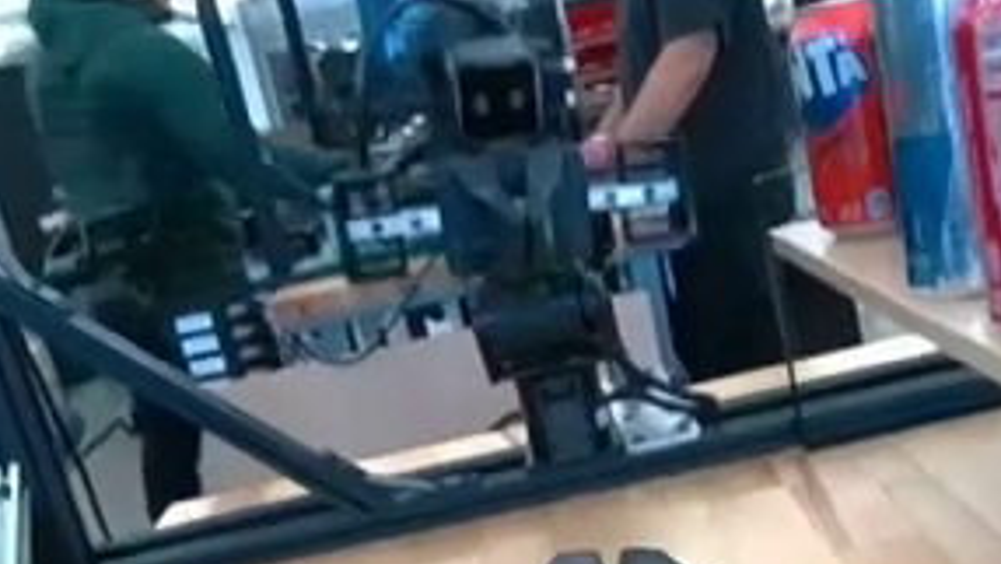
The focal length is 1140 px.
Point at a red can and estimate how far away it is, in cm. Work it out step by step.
Position in the image: (831, 40)
Opposite edges: (828, 2), (856, 231)
Apparent size = √((856 − 828)² + (231 − 2)²) = 231 px
Physical size ≈ 11.8 cm
Depth = focal length × physical size ÷ apparent size = 1140 × 11.8 ÷ 231 = 58.2 cm
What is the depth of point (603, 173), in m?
0.595
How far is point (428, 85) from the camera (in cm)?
59.7
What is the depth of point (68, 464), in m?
0.784
